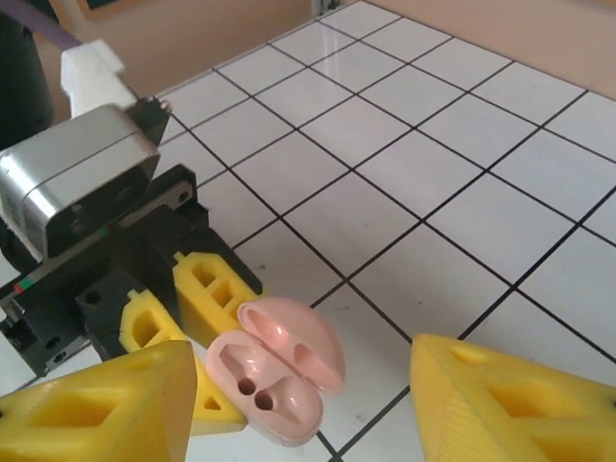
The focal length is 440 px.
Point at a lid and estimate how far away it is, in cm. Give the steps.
Pixel: (285, 324)
Opposite edges: (255, 300), (345, 374)
Size in pixels = sqrt((345 - 255)^2 + (374 - 300)^2) = 117 px
True size: about 4.1 cm
Depth = focal length * true size / size in pixels = 440 * 4.1 / 117 = 15.4 cm
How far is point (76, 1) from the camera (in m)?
0.57
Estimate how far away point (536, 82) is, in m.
0.56
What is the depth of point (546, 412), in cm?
6.8
